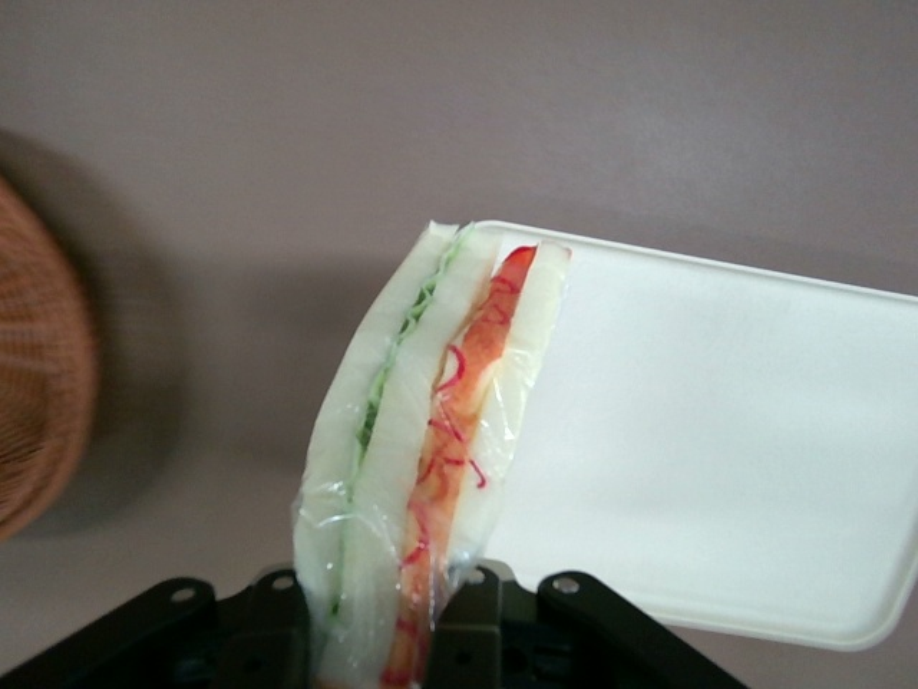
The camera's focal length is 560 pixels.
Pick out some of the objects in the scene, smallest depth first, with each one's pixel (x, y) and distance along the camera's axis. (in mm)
brown wicker basket: [48, 350]; 375 mm
white plastic tray: [726, 448]; 393 mm

